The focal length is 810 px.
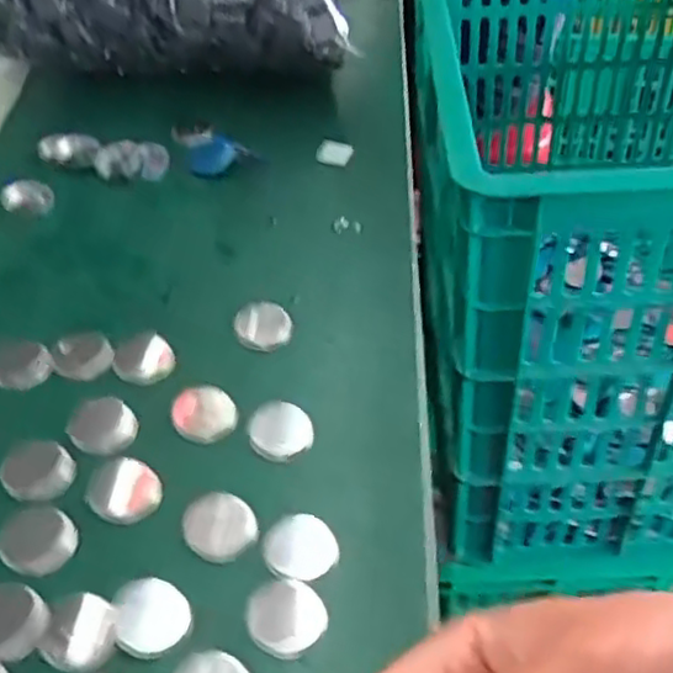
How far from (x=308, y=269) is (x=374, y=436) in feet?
0.426

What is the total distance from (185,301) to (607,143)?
61.3cm

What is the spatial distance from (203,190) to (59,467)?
22.4 cm

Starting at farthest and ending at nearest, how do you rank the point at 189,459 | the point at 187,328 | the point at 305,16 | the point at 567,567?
the point at 567,567 → the point at 305,16 → the point at 187,328 → the point at 189,459

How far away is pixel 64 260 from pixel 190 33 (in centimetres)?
20.8

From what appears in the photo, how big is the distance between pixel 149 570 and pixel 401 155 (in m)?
0.350

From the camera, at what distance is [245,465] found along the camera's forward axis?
1.277 ft

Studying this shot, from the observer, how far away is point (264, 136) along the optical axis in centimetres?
63.8

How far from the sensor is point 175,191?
0.541 metres

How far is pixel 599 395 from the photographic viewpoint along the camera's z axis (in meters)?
0.562

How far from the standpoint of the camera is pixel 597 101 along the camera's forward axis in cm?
87.3

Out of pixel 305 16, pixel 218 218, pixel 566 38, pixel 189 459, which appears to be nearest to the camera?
pixel 189 459

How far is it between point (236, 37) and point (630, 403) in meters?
0.388

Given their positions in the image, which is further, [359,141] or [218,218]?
[359,141]

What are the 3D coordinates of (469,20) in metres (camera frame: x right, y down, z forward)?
(0.135, -0.319, 0.836)

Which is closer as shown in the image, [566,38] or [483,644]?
[483,644]

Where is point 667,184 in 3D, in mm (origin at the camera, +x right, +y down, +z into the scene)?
(176, -80, 425)

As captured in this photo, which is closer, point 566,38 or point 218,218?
point 218,218

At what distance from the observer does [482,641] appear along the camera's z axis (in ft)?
0.759

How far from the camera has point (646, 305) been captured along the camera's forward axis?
0.504 meters

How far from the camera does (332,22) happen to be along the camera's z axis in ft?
1.938

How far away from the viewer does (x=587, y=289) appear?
1.609ft

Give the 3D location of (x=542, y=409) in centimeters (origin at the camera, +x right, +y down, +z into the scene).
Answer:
(14.9, 5.3, 57.4)
